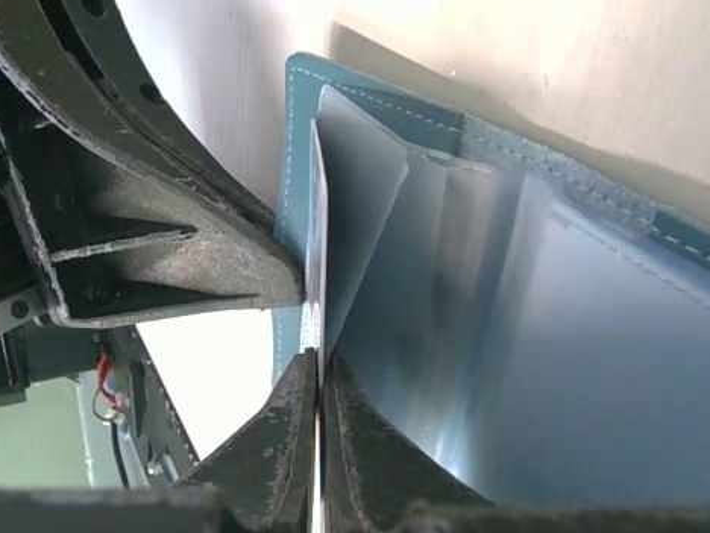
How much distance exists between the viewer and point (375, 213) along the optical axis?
14.0 centimetres

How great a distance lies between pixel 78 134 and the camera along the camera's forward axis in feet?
0.575

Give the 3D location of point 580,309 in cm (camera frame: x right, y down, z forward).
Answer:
(3.6, 0.7, 10.6)

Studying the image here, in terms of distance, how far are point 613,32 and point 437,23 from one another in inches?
1.57

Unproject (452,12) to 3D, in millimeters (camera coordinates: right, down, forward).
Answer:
(18, -46, 121)

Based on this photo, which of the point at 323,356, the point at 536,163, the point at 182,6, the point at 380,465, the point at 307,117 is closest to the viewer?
the point at 380,465

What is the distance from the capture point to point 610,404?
0.103 metres

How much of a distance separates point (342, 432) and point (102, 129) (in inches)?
4.89

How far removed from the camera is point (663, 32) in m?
0.087

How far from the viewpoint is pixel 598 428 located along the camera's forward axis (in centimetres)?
10.5

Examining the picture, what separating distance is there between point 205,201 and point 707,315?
128mm

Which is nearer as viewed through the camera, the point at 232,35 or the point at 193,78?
the point at 232,35

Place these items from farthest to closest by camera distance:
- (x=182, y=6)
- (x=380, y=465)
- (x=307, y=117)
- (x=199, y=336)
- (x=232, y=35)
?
(x=199, y=336)
(x=182, y=6)
(x=232, y=35)
(x=307, y=117)
(x=380, y=465)

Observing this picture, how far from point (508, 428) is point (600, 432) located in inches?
0.87

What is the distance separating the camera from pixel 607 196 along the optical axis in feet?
0.319

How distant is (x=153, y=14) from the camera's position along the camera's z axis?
0.929ft

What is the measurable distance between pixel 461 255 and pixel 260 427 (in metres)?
0.053

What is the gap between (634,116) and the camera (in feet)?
0.302

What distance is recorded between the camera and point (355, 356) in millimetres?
163

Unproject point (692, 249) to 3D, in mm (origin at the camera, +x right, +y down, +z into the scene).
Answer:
(44, -2, 87)

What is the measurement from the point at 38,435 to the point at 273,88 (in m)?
0.956

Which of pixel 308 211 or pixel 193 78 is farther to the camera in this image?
pixel 193 78

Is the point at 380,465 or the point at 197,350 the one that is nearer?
the point at 380,465
